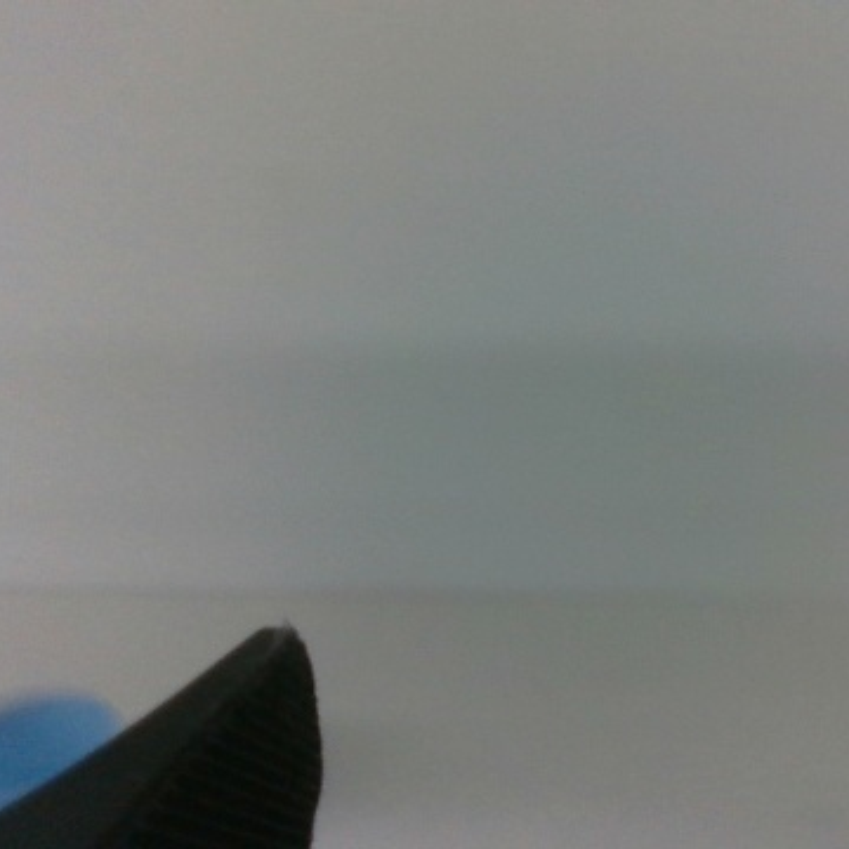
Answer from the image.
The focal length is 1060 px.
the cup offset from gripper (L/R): 0.250 meters left
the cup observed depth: 0.463 meters
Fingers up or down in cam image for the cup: down
